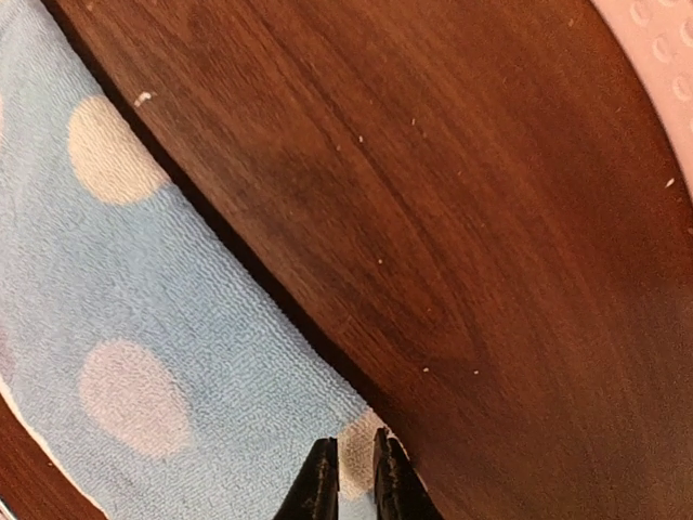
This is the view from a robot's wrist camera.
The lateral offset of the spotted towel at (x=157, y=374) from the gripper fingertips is 67 millimeters left.
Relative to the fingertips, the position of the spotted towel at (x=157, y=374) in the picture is higher.
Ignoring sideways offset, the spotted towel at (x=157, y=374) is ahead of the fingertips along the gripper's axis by 19 millimeters.
